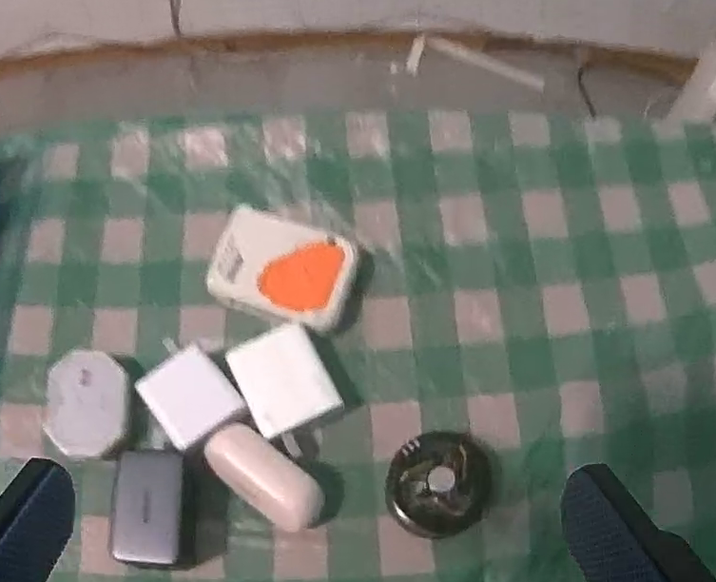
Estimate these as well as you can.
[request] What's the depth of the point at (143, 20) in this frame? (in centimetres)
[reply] Its depth is about 91.6 cm.
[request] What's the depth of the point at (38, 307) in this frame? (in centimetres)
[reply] Its depth is about 35.9 cm.
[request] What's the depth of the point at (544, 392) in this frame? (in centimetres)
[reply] Its depth is about 35.3 cm.
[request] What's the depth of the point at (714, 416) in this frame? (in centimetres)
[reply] Its depth is about 33.0 cm.
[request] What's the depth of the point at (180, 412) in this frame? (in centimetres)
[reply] Its depth is about 32.3 cm.
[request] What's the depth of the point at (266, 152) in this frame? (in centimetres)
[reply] Its depth is about 41.1 cm.
